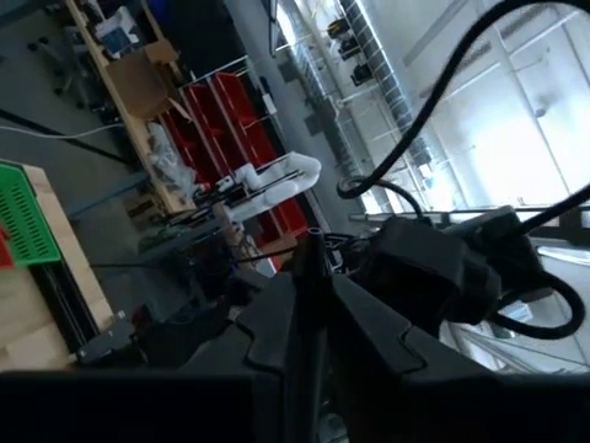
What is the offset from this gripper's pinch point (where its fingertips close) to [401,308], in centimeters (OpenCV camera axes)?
(5.3, 2.7, 11.0)

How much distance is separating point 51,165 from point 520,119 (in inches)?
133.15

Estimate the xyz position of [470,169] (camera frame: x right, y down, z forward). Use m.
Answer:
(1.591, -0.475, 3.696)

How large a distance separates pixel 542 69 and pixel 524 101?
0.23 metres

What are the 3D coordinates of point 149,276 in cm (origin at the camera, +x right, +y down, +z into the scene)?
(-93.2, 35.0, 249.7)

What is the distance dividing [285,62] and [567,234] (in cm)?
341.3

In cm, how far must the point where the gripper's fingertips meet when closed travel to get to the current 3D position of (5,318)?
55.7

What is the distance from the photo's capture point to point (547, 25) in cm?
262.5

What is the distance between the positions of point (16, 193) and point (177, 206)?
5.256 feet

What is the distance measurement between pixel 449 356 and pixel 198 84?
3.78 meters

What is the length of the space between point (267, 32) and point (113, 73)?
9.252 feet

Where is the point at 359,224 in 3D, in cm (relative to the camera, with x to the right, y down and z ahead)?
(71.9, 3.6, 452.3)

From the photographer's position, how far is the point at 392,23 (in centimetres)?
387.6

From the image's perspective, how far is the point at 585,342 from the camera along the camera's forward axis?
10.679 feet

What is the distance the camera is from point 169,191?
208.6 cm

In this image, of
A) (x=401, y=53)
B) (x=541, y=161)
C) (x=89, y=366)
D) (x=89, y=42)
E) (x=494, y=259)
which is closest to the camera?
(x=494, y=259)

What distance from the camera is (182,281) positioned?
3029 mm

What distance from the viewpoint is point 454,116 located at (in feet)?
11.96

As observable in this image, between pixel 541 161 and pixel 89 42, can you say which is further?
pixel 541 161

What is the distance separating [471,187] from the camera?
148.78 inches

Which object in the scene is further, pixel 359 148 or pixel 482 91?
pixel 359 148

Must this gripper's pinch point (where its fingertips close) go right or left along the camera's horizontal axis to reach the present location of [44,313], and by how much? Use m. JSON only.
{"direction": "left", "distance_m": 0.383}

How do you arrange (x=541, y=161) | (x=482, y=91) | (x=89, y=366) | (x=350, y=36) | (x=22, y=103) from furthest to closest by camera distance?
(x=350, y=36), (x=482, y=91), (x=541, y=161), (x=22, y=103), (x=89, y=366)

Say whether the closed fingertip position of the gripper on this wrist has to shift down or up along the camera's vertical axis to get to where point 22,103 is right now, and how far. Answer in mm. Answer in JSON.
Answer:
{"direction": "up", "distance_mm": 829}

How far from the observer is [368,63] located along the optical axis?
4525mm

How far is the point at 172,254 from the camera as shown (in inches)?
113.53

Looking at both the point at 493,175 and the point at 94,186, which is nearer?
the point at 94,186
